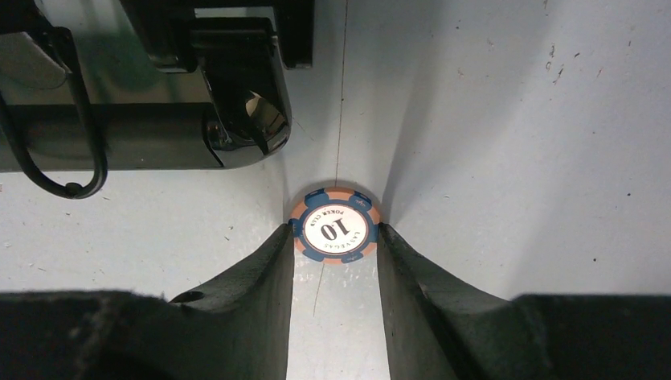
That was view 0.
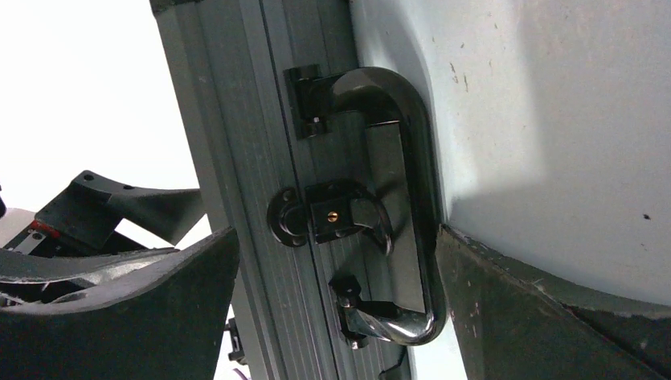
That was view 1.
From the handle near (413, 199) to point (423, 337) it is 6.9 cm.
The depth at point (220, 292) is 12.2 cm.
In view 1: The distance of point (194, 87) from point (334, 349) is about 16.8 cm.
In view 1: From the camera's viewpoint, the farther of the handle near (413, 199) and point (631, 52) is the handle near (413, 199).
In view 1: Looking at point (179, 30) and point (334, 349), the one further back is point (334, 349).
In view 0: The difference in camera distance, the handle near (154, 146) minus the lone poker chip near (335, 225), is -4.1 cm.
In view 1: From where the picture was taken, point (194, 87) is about 16.6 cm away.
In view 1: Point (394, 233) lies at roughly 15.5 cm from the camera.
